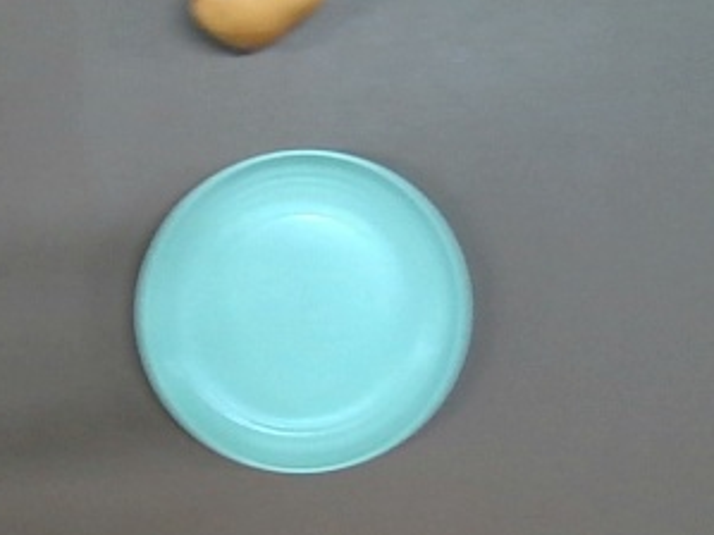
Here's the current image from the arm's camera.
Question: Tell me if the point at <192, 266> is nearer to the camera than 99 centimeters.
Answer: yes

Question: Straight-line distance, the point at <679, 347> to the point at <507, 15>? (in cm)
Answer: roughly 22.8 centimeters

Question: how far away is the point at <679, 347> from the camera in this shot
(in cm)
Answer: roughly 59.5 centimeters

Question: Along the viewing direction, how far away is the point at <60, 445>? (in cm)
Answer: roughly 56.4 centimeters

Question: Can you tell if the point at <244, 328> is more than 20 centimeters away from the camera?
Answer: yes

Question: how far away is the point at <75, 483> from the camera in this shot
(in cm)
Answer: roughly 56.8 centimeters

Question: camera to the point at <507, 15> distance pls
(in cm)
Answer: roughly 55.7 centimeters

